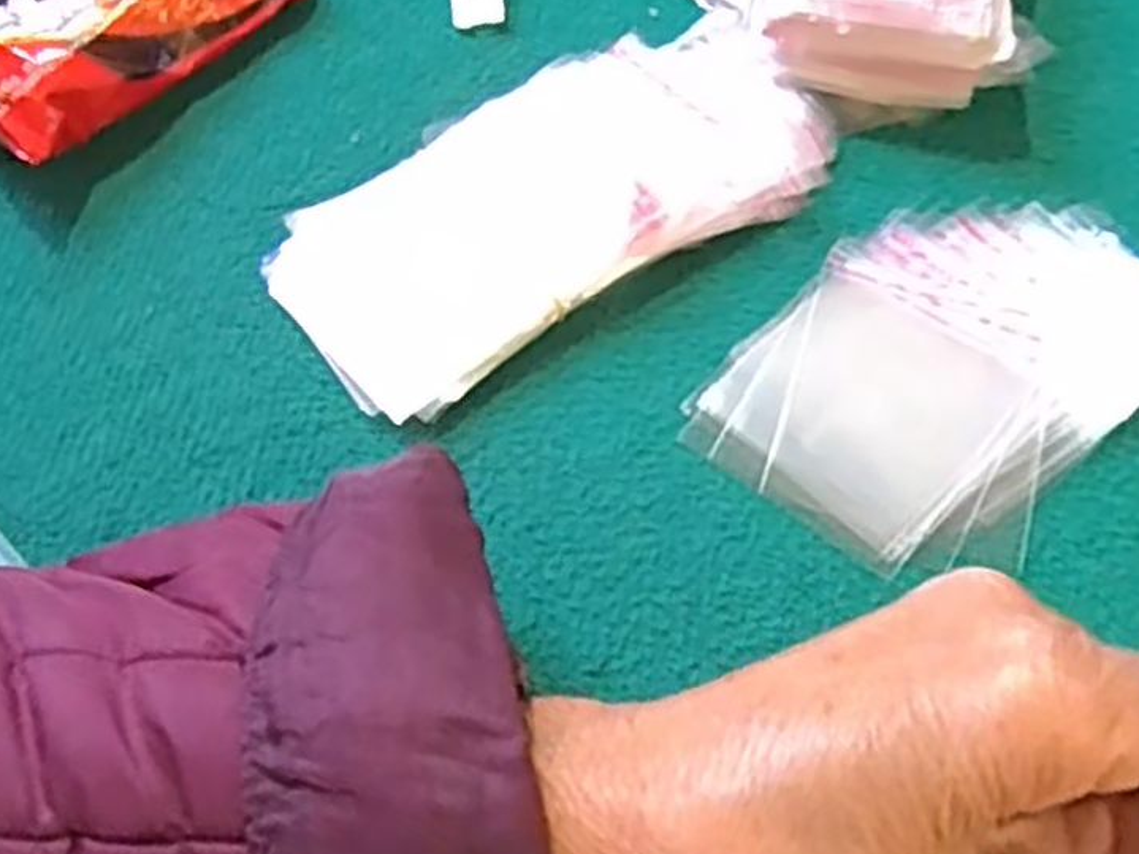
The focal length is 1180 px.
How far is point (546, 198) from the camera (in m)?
0.376
